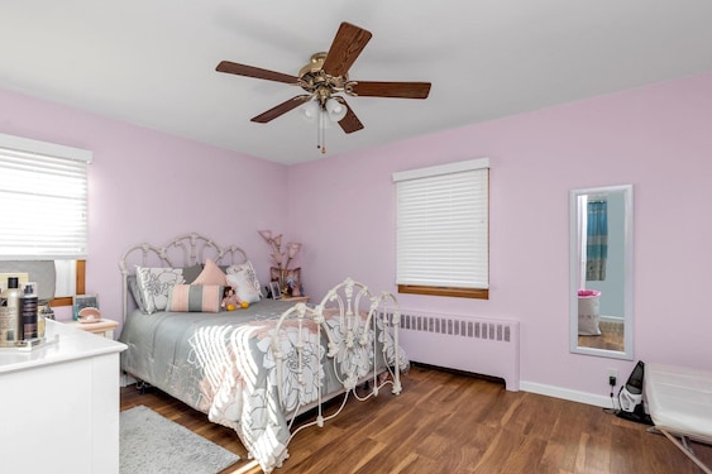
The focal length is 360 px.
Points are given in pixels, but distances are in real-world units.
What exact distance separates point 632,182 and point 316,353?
273 cm

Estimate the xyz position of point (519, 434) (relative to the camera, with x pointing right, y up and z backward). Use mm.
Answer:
(1099, -1341, -2470)

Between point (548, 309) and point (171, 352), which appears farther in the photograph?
point (548, 309)

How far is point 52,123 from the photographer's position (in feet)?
9.60

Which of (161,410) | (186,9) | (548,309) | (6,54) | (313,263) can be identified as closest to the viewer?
(186,9)

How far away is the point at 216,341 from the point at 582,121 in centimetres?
335

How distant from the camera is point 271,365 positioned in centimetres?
213

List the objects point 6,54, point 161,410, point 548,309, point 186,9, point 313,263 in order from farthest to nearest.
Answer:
point 313,263 > point 548,309 > point 161,410 > point 6,54 > point 186,9

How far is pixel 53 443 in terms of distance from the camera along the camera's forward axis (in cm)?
111

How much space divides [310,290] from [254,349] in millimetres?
2699

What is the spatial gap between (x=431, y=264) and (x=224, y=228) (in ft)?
7.98

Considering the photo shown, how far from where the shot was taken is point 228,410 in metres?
2.17

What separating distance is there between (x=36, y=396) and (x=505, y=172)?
141 inches

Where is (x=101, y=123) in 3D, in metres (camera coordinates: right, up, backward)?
(-2.33, 1.04, -3.23)

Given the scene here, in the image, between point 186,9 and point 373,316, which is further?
point 373,316

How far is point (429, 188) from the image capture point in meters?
3.89

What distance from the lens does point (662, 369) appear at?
2.27m

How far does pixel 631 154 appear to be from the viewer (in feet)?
9.65

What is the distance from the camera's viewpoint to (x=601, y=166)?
3.05m

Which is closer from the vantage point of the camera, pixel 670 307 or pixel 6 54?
pixel 6 54

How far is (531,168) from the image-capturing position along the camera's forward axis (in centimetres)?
335

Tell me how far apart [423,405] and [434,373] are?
82cm

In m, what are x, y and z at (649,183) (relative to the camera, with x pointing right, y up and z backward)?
(2.21, 0.40, -2.87)
